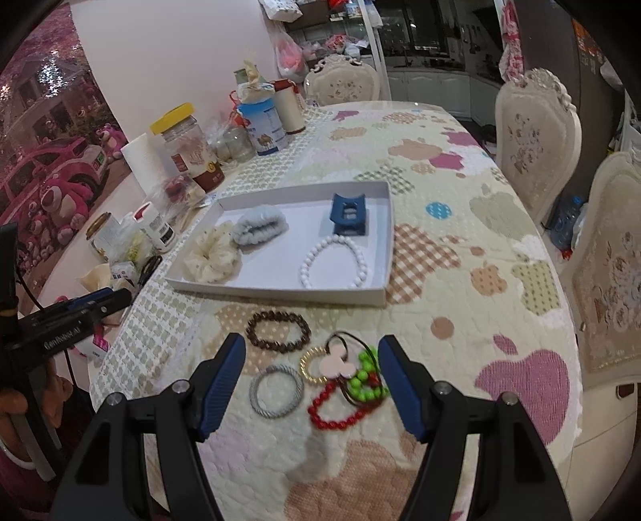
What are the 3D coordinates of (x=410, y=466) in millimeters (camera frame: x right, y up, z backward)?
(86, -164, -148)

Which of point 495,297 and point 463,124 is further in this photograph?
point 463,124

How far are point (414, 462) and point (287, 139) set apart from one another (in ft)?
2.645

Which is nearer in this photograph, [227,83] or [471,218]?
[471,218]

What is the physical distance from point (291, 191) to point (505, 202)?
14.85 inches

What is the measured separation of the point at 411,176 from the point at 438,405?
1.399 ft

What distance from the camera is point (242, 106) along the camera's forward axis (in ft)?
1.718

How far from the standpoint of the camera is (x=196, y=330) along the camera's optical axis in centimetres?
30.6

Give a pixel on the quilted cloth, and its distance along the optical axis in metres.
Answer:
(440, 168), 0.395 metres

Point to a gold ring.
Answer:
[316,365]

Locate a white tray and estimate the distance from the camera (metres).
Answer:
(280,295), 0.281 metres

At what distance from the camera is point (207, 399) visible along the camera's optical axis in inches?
2.85

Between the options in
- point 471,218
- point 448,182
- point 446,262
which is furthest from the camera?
point 448,182

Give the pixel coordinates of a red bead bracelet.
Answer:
[336, 408]

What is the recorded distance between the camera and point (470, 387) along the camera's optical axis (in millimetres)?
175

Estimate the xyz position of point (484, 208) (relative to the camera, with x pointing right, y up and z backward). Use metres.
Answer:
(0.275, 0.103, -0.304)

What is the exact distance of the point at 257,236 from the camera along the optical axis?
357 mm

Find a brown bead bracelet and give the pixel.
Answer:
[278,327]

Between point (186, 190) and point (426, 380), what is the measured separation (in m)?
0.597

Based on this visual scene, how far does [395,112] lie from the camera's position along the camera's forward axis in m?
0.668

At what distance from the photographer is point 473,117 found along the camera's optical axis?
2.167 meters

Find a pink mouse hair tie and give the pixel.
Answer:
(341,362)

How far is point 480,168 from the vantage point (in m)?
0.369
